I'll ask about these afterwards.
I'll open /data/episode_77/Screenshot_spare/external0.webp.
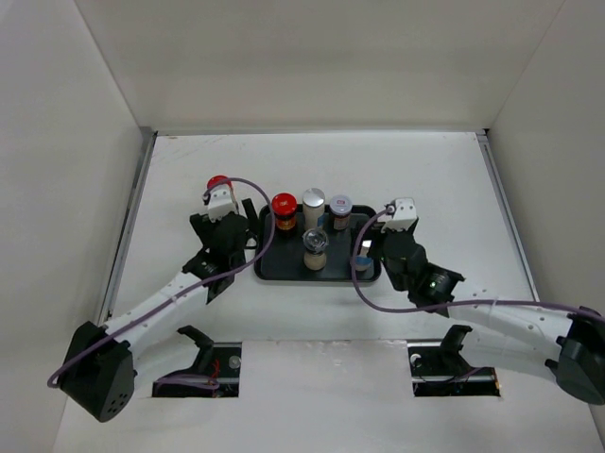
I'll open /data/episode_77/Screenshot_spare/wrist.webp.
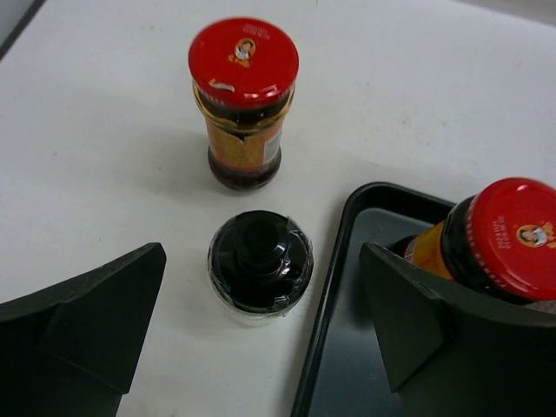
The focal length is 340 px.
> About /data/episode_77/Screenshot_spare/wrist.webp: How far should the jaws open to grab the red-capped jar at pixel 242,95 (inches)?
2.4 in
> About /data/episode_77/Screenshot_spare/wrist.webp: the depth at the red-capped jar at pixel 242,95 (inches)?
7.5 in
